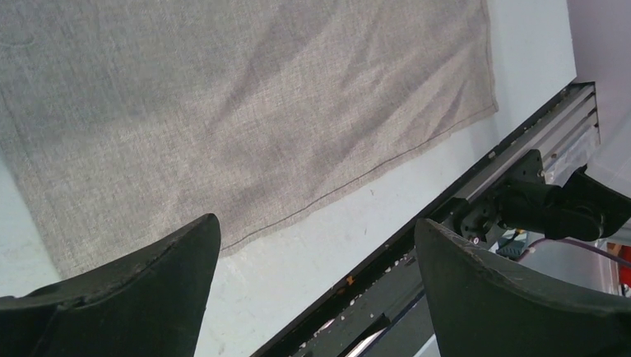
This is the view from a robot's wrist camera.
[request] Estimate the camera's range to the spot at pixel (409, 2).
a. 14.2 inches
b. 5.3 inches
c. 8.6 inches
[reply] a
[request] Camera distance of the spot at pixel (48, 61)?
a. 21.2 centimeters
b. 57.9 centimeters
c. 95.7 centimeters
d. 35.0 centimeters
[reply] a
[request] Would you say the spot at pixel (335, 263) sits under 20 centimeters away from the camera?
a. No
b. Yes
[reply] a
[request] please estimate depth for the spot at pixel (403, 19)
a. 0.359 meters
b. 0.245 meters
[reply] a
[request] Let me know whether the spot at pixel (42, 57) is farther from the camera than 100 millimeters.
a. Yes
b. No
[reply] a
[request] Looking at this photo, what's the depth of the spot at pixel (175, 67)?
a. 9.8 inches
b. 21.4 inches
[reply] a
